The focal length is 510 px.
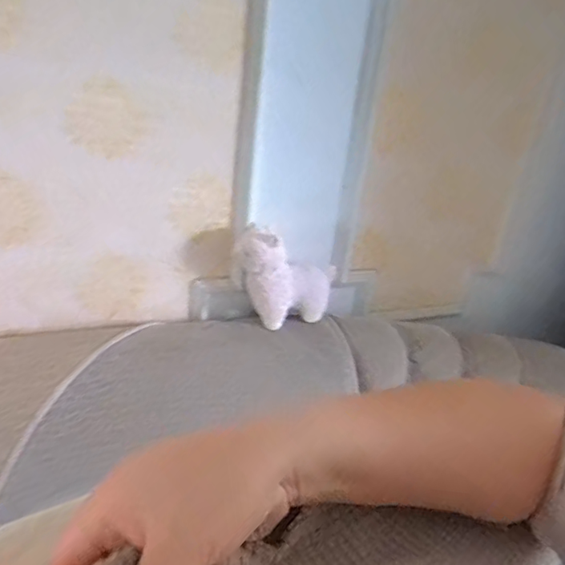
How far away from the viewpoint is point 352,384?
3.412 feet

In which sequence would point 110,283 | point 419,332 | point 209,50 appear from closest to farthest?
point 209,50 → point 110,283 → point 419,332

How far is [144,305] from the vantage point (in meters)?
1.056

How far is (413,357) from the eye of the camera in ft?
3.657

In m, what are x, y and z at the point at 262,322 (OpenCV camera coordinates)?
(-0.043, 0.086, 1.099)

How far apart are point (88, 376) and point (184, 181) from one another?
0.415 metres

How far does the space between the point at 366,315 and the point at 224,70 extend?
620 millimetres

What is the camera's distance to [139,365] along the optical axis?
93.4 centimetres

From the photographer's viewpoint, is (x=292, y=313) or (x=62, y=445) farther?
(x=292, y=313)

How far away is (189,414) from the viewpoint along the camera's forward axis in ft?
3.055

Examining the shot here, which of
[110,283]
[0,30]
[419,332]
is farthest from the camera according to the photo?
[419,332]

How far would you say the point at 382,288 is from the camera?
131.3cm

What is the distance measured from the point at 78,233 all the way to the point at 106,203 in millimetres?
77

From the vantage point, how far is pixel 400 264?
126.0 centimetres

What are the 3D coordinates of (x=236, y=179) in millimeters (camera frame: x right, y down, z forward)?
(-97, -215, 1061)

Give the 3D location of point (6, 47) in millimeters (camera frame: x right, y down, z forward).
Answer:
(-449, -382, 828)

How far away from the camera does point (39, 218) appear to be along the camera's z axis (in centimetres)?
93.4

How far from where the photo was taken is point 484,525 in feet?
1.034

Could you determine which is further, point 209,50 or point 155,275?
point 155,275

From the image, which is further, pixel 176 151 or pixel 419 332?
pixel 419 332

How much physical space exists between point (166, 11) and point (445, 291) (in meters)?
0.888

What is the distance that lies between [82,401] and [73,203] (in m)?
0.362

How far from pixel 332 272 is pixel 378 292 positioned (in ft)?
0.757
